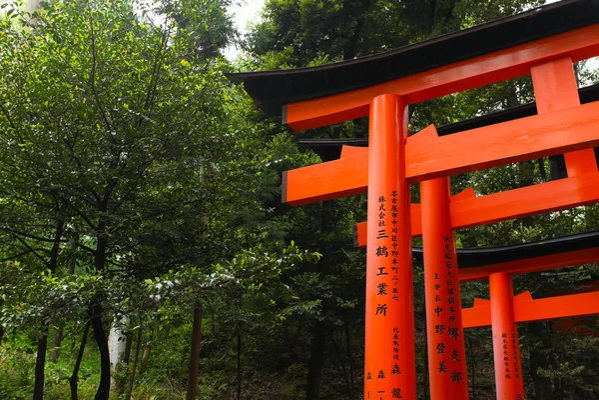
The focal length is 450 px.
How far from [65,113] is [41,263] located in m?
2.34

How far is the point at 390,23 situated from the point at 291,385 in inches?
396

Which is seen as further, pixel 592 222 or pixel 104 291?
pixel 592 222

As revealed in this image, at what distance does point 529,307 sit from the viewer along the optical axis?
762 cm

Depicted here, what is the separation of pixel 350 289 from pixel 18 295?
695 cm

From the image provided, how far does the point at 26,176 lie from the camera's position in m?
4.44

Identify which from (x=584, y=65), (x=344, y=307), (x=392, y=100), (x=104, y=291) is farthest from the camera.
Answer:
(x=584, y=65)

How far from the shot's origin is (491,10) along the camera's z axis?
11.5 m

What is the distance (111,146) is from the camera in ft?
15.1

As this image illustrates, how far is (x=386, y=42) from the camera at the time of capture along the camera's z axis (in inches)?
508

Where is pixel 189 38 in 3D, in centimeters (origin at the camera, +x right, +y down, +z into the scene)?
(-127, -186, 520)

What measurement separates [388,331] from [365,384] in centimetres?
47

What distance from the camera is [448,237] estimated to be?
597 centimetres

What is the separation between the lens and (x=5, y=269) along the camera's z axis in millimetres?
4023

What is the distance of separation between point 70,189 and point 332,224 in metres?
6.84

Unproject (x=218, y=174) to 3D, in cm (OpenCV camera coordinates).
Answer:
(-94, -29, 522)

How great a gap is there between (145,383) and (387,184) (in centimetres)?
714

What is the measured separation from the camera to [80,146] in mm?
4609

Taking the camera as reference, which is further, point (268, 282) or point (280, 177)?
point (280, 177)

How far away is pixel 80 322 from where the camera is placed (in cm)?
378

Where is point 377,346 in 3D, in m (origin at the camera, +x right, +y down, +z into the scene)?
(0.64, 1.19, 3.66)

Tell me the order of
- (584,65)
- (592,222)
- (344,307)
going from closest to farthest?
(344,307)
(592,222)
(584,65)
